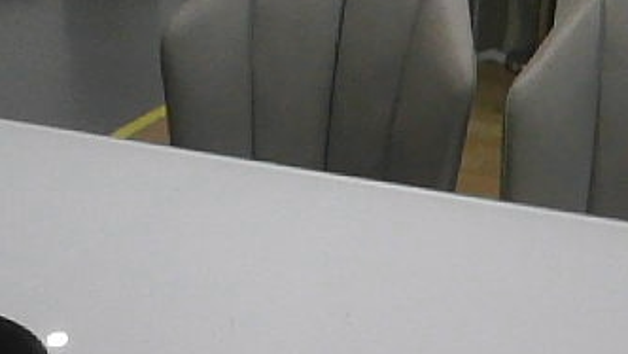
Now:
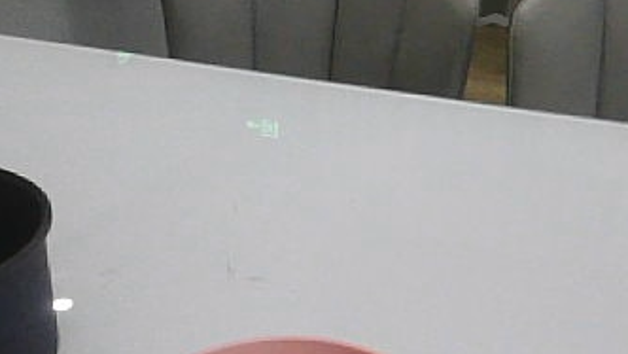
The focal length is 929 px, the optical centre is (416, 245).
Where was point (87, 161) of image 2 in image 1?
[86, 269]
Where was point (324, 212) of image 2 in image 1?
[319, 328]
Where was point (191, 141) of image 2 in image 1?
[189, 243]
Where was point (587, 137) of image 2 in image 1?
[579, 235]
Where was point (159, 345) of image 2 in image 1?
out of view
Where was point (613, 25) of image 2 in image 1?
[607, 99]
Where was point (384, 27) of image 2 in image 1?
[382, 95]
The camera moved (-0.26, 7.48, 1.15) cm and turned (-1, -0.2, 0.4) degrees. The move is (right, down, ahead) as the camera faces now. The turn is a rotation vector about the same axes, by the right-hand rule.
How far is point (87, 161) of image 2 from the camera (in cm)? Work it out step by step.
Same point in image 1: (86, 269)
Lens distortion: small
Corrected for the turn = (86, 269) rotated by (1, 0.2, -0.4) degrees = (90, 255)
Parallax in y = 255 - 161 = 94 px
Pixels from centre = 255 - 245 = 10 px
Depth = (focal length × move down - pixels from centre × move ahead) / parallax = (929 × 7.48 - 10 × 1.15) / 94 = (6948.92 - 11.5) / 94 = 6937.42 / 94 = 73.8 cm
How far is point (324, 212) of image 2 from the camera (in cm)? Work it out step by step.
Same point in image 1: (319, 328)
Lens distortion: small
Corrected for the turn = (319, 328) rotated by (1, 0.2, -0.4) degrees = (323, 312)
Parallax in y = 312 - 212 = 100 px
Pixels from centre = 312 - 245 = 67 px
Depth = (focal length × move down - pixels from centre × move ahead) / parallax = (929 × 7.48 - 67 × 1.15) / 100 = (6948.92 - 77.05) / 100 = 6871.87 / 100 = 68.7 cm
